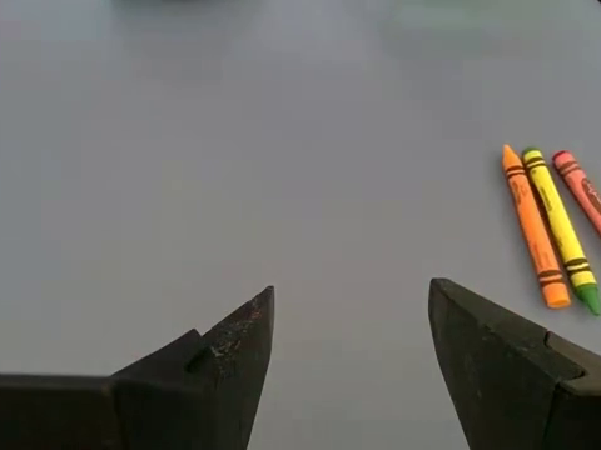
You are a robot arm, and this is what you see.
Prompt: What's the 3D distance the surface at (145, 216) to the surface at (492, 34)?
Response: Roughly 26.8 centimetres.

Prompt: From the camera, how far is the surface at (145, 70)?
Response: Roughly 28.6 centimetres.

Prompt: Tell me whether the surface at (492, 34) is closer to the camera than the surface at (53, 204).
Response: No.

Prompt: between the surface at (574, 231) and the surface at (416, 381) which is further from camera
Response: The surface at (574, 231).

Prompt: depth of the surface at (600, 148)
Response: Roughly 21.8 centimetres.

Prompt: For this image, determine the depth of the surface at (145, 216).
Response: Roughly 20.7 centimetres.

